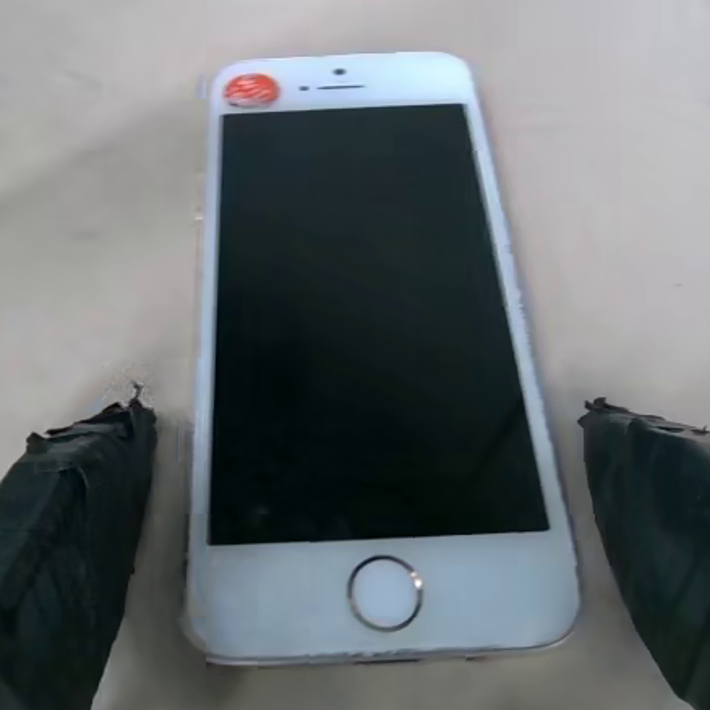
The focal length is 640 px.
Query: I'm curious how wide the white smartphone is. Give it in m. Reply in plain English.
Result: Probably around 0.054m.
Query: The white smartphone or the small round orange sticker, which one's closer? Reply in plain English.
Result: The white smartphone, it seems.
